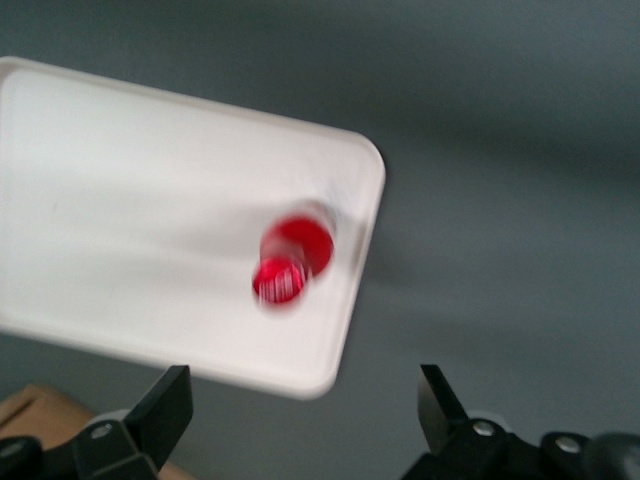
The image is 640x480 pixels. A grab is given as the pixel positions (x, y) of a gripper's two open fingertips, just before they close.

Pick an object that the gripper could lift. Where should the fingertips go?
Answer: [[250, 244], [329, 276]]

